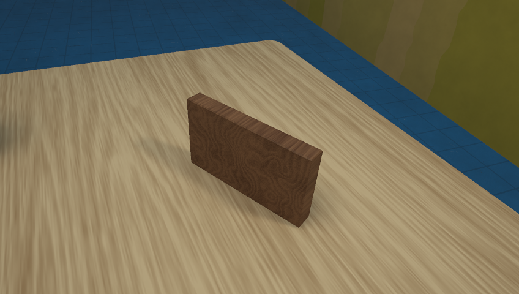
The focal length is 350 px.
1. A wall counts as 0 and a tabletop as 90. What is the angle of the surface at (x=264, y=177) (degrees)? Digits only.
0
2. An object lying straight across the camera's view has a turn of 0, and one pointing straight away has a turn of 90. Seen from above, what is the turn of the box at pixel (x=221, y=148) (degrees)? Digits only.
38
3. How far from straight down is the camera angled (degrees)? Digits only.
53
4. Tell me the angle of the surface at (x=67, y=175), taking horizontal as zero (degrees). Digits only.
0
